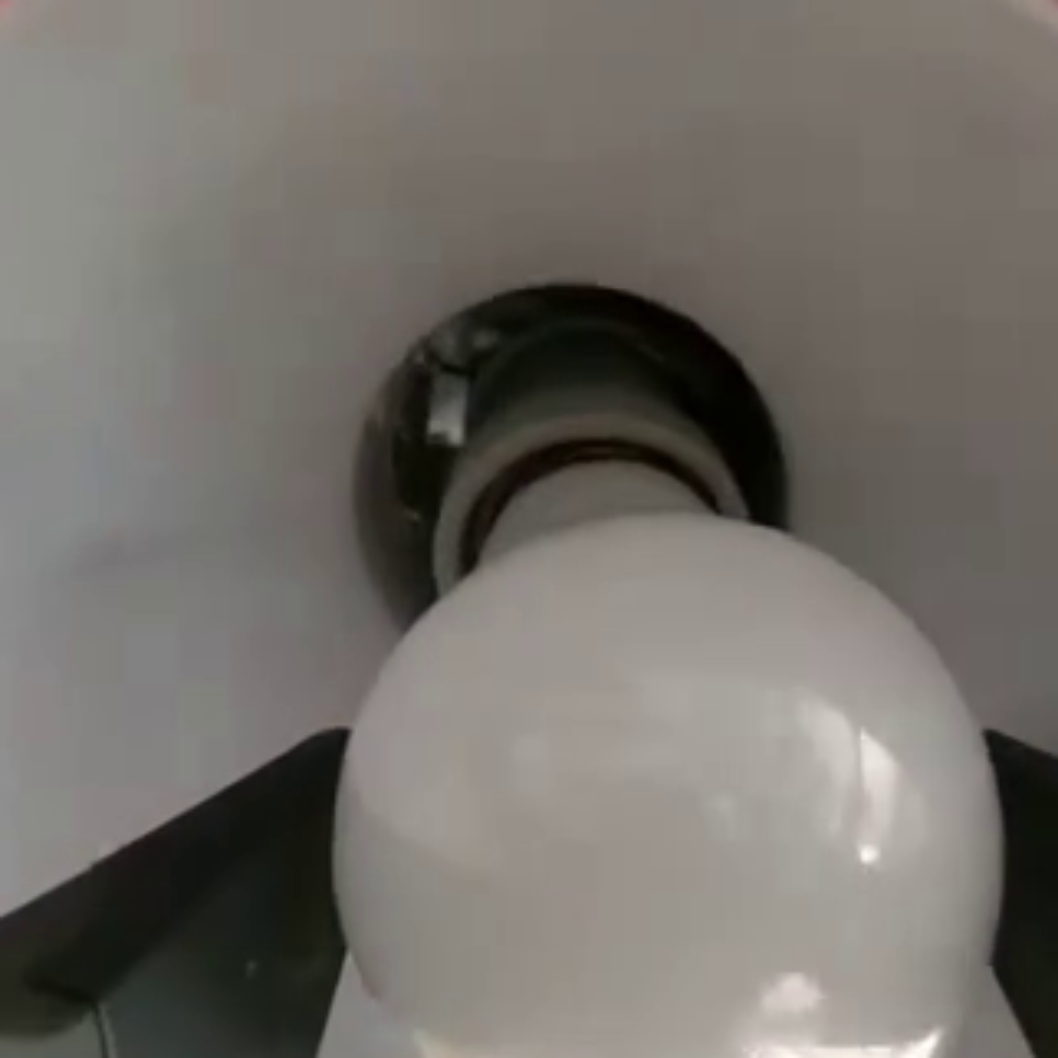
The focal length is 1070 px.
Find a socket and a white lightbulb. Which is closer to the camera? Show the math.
Socket: pixel (579, 346), depth: about 11.7 cm
White lightbulb: pixel (652, 829), depth: about 7.6 cm
Compare the depths: 7.6 < 11.7
Closer to the camera: white lightbulb
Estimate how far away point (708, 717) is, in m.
0.077
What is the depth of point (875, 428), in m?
0.113
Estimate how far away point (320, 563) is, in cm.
13.4
